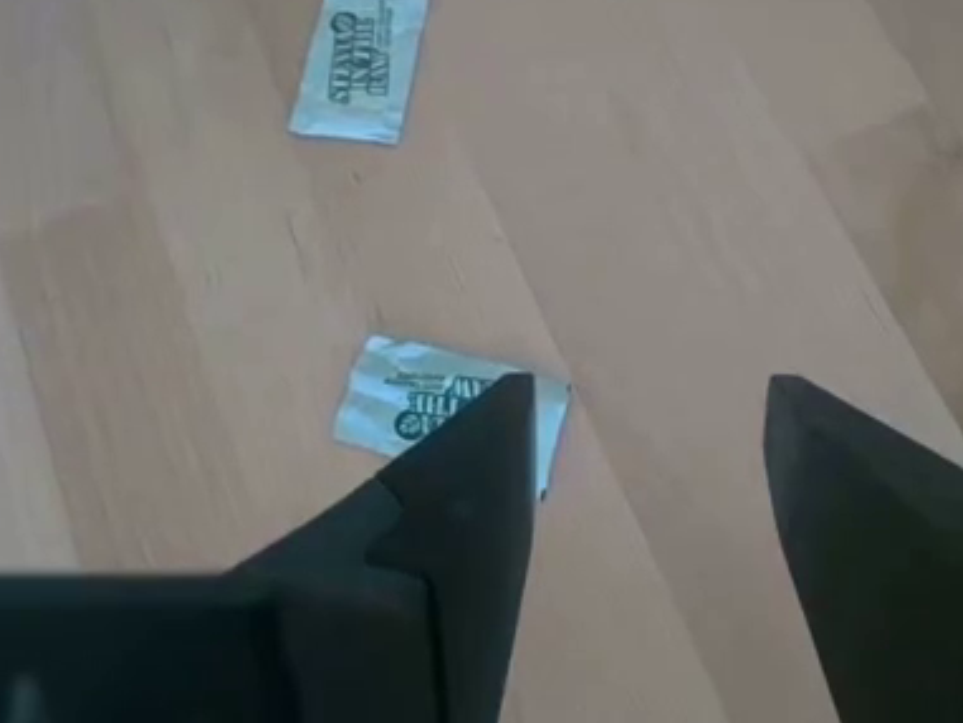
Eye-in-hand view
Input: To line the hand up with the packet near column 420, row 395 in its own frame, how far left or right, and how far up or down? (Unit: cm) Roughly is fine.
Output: 5 centimeters left and 5 centimeters down
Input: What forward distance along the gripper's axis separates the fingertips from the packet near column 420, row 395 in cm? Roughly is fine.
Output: around 11 centimeters
